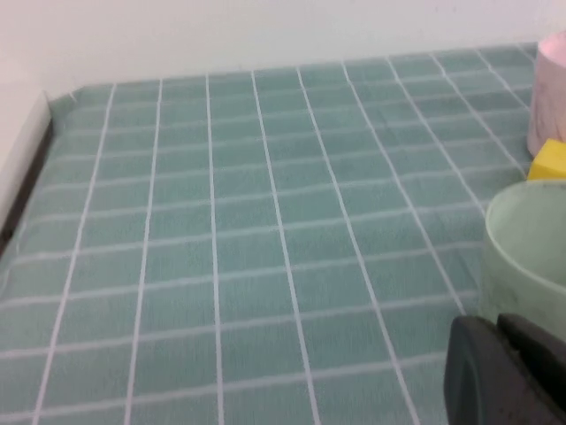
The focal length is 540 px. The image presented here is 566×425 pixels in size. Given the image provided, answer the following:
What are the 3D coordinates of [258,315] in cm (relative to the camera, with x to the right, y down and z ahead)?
(-1.6, 6.0, 33.0)

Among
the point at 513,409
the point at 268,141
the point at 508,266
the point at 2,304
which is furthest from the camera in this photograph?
the point at 268,141

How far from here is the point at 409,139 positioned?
0.478 metres

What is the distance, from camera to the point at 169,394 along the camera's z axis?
29.1 centimetres

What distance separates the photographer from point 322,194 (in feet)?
1.383

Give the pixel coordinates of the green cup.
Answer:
[531, 257]

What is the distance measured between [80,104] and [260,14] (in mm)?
209

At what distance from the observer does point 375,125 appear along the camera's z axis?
19.67 inches

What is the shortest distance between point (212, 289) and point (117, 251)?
3.21 inches

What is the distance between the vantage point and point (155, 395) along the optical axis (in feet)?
0.956

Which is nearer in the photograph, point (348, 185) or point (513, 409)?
point (513, 409)

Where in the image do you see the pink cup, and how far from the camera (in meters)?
(549,93), 0.394 meters

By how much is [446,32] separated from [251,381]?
1.556 feet

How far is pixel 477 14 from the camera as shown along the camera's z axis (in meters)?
0.599

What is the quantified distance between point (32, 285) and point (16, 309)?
0.068 feet

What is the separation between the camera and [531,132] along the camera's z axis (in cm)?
43.2

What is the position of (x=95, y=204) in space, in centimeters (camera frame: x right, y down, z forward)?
(-14.9, -1.0, 42.6)

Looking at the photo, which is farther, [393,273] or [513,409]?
[393,273]

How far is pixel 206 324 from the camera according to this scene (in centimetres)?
32.7
